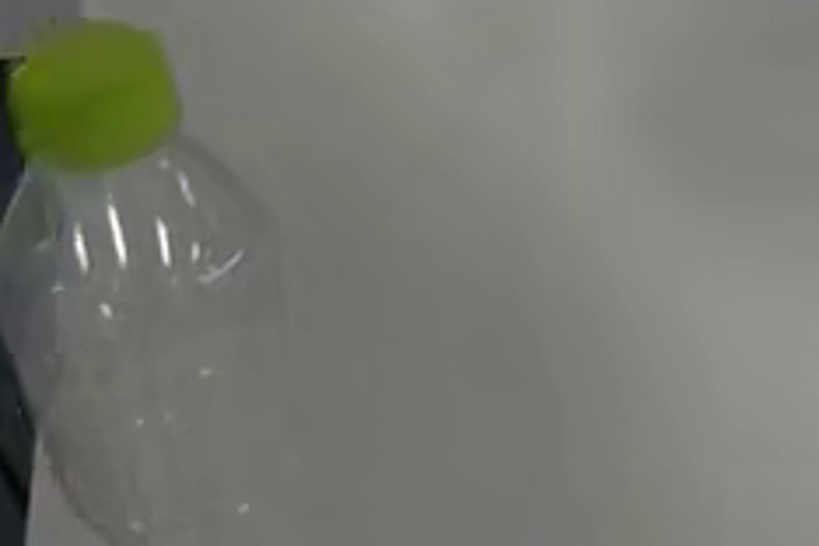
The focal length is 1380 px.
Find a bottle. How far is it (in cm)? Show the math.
Pixel: (141, 313)
Edges: (1, 330), (281, 330)
Apparent size = 281 - 1 = 280 px
True size ≈ 6.0 cm
Depth = focal length × true size / apparent size = 1380 × 6.0 / 280 = 29.6 cm
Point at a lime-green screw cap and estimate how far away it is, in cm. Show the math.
Pixel: (78, 96)
Edges: (13, 115), (173, 75)
Apparent size = √((173 - 13)² + (115 - 75)²) = 165 px
True size ≈ 3.1 cm
Depth = focal length × true size / apparent size = 1380 × 3.1 / 165 = 25.9 cm
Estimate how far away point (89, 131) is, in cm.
26.0
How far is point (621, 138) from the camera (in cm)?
59.4
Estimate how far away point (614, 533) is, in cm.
44.4
